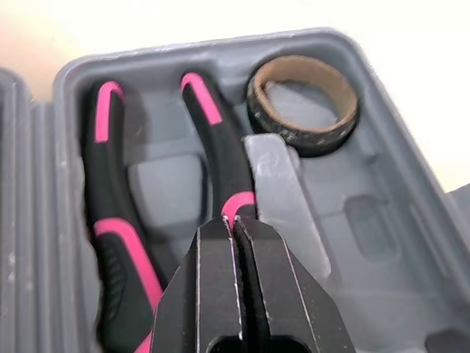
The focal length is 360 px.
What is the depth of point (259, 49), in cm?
12.5
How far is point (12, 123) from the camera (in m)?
0.104
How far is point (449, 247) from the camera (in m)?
0.097
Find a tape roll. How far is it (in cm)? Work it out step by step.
Pixel: (312, 142)
Endpoints: (255, 73), (350, 132)
Apparent span = sqrt((350 - 255)^2 + (132 - 73)^2) = 112 px
Physical span: about 3.7 cm
Distance = focal length * physical span / apparent span = 360 * 3.7 / 112 = 11.9 cm
